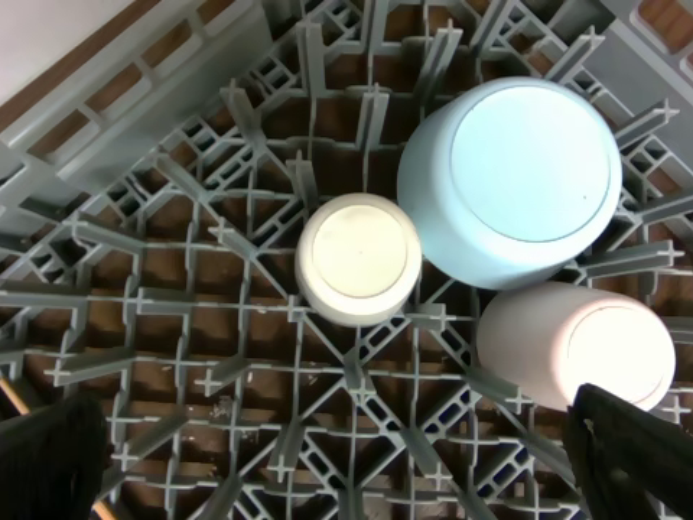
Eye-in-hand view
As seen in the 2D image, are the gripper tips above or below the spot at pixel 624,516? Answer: In the 2D image, the gripper tips are above the spot at pixel 624,516.
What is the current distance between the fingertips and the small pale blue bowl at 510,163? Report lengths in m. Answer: Looks like 0.183 m.
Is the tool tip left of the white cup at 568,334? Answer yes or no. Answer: yes
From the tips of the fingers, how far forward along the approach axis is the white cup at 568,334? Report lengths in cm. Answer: 11.4 cm in the pointing direction.
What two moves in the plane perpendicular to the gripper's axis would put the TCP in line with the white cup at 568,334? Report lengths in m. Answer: You'd move 0.113 m right and 0.053 m down.
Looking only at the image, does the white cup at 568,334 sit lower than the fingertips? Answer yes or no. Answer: No.
